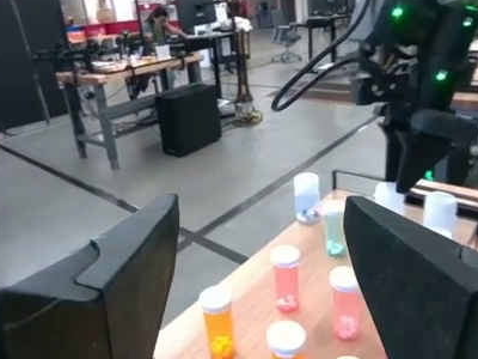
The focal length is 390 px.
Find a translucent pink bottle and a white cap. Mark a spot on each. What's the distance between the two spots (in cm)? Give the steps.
Translucent pink bottle: at (286, 255), depth ≈ 36.4 cm
White cap: at (286, 334), depth ≈ 27.5 cm
Gap in the image plane ≈ 3.4 cm
Depth gap = 36.4 - 27.5 = 8.9 cm
Total distance = √(gap in the image plane² + depth gap²) = √(3.4² + 8.9²) = 9.5 cm
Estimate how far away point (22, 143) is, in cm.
448.3
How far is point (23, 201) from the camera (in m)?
3.022
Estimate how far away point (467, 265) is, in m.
0.068
